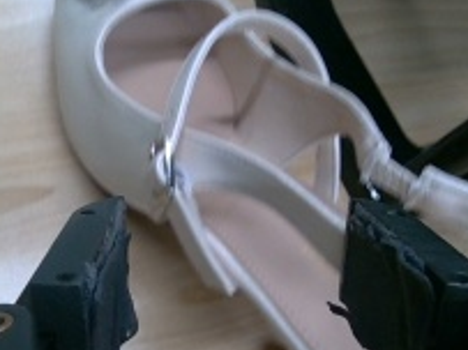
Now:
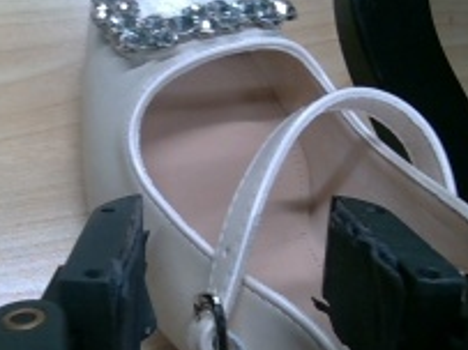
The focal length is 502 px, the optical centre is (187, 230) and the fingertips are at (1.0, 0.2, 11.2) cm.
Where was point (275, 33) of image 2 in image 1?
out of view
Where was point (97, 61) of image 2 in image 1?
[65, 7]
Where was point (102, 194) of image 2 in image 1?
[76, 110]
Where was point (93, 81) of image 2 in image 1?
[63, 24]
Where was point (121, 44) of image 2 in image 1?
out of view
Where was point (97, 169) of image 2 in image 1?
[71, 89]
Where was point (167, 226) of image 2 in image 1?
[127, 114]
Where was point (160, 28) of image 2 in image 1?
out of view
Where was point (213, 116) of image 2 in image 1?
[156, 55]
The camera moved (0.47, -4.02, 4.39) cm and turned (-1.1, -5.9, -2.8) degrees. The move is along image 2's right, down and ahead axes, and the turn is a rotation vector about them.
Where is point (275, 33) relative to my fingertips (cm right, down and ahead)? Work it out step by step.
In image 1: out of view, so can't triangulate
Depth by eye ≈ 15.3 cm
Right of the camera = (x - centre x) * depth / focal length = (275 - 187) * 15.3 / 502 = 2.7 cm
Down from the camera = (y - centre y) * depth / focal length = (33 - 230) * 15.3 / 502 = -6.0 cm
From the fingertips = (right, down, depth) - fingertips = (2.7, -6.0, 15.3) - (1.0, 0.2, 11.2) = (1.7, -6.2, 4.1) cm
Would the fingertips close on that exact spot? no
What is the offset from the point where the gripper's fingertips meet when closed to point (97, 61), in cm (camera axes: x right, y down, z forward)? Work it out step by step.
In image 1: (65, 7)
Lens distortion: small
With the camera's turn undone = (65, 7) rotated by (1.1, 5.9, 2.8) degrees = (129, -5)
Shift in y = -5 - 61 = -66 px
Pixels from centre = -5 - 230 = -235 px
Depth = (focal length * move down - pixels from centre * move ahead) / shift = (502 * (-4.02) - (-235) * 4.39) / (-66) = (-2018.04 - (-1031.65)) / (-66) = -986.39 / (-66) = 14.9 cm
Right of the camera = (x - centre x) * depth / focal length = (97 - 187) * 14.9 / 502 = -2.7 cm
Down from the camera = (y - centre y) * depth / focal length = (61 - 230) * 14.9 / 502 = -5.0 cm
From the fingertips = (right, down, depth) - fingertips = (-2.7, -5.0, 14.9) - (1.0, 0.2, 11.2) = (-3.7, -5.2, 3.7) cm
Would the fingertips close on that exact spot? no
